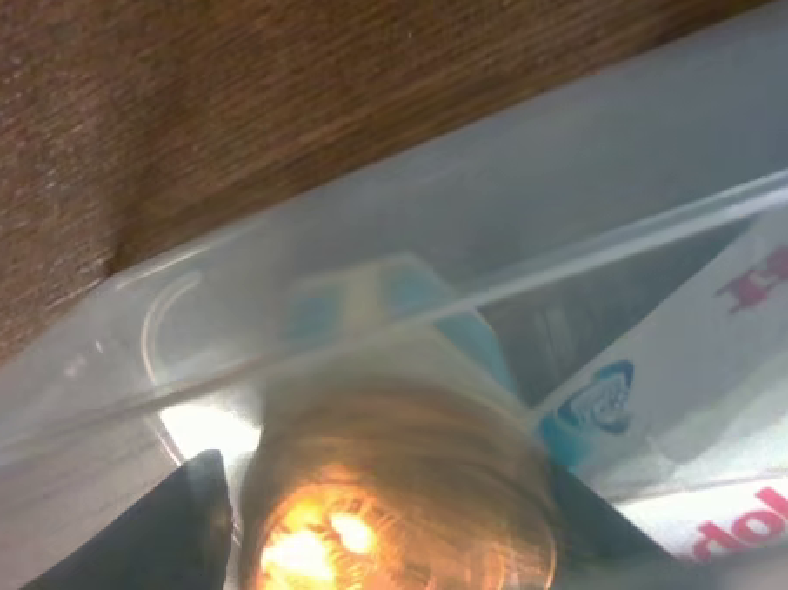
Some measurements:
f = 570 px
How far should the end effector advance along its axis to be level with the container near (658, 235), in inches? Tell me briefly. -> Approximately 1.2 inches.
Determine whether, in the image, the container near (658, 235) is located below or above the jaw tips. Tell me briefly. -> In the image, the container near (658, 235) is above the jaw tips.
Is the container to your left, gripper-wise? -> No.
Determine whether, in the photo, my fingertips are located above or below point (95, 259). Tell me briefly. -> The fingertips appear below point (95, 259) in the photo.
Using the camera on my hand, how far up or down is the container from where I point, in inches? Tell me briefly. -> That's 1.3 inches up, gripper frame.
